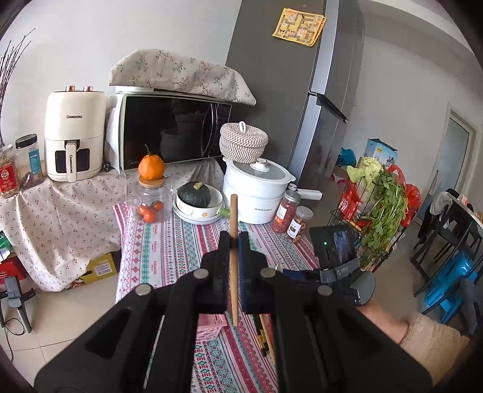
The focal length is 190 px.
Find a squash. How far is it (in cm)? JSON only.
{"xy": [195, 194], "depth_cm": 54.5}
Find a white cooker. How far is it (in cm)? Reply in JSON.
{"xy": [259, 183], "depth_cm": 54.4}
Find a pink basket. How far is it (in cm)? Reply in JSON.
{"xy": [205, 326], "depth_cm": 21.6}
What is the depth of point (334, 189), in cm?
222.6
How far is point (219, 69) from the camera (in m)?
0.577
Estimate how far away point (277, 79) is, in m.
0.733
